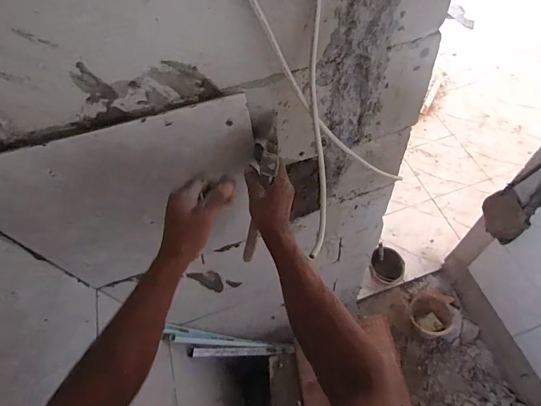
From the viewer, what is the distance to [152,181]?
534 millimetres

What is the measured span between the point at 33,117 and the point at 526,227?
1.64 metres

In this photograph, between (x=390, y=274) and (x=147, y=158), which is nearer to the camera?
(x=147, y=158)

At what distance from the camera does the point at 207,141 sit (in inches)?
19.94

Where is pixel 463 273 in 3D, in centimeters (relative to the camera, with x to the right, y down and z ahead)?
(119.5, 43.6, 196.1)

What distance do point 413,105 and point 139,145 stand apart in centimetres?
47.0

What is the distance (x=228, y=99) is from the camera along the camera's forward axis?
1.508ft

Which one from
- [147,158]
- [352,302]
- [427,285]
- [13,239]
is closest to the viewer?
[147,158]

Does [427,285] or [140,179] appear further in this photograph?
[427,285]

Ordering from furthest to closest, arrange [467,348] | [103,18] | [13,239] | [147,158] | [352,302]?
[467,348]
[352,302]
[13,239]
[147,158]
[103,18]

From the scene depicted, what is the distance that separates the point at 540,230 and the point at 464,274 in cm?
76.2

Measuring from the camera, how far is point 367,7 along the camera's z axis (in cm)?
41.3

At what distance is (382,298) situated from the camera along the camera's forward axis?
217.1 cm

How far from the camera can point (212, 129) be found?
1.618 feet

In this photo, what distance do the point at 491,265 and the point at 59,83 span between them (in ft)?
6.26

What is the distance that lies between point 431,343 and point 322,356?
194.1 cm

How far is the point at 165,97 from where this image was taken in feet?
1.49

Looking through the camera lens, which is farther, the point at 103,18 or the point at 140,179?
the point at 140,179

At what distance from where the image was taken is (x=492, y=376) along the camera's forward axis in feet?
6.18

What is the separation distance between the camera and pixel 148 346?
422mm

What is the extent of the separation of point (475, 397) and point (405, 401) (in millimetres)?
1079

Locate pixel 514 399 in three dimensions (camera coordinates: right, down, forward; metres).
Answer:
(1.388, 1.116, 1.787)

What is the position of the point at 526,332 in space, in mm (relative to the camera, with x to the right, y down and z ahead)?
(1266, 641, 1543)
